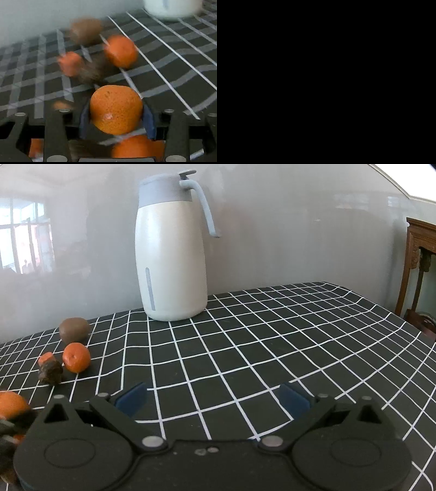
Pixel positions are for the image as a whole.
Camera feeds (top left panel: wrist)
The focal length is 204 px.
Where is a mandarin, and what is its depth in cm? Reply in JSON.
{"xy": [116, 109], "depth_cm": 12.1}
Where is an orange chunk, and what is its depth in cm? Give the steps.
Pixel: (70, 62)
Edges: (60, 69), (83, 58)
Size in pixels = sqrt((83 - 60)**2 + (69 - 58)**2) = 25 px
Real size ~ 3.5 cm
Depth = focal length * real size / size in pixels = 204 * 3.5 / 25 = 28.6 cm
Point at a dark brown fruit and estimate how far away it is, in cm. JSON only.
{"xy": [94, 71], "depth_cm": 23.6}
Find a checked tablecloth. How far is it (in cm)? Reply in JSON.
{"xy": [211, 72], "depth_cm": 23.1}
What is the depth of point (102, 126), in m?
0.122
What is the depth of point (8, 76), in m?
0.298
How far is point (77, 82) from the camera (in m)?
0.263
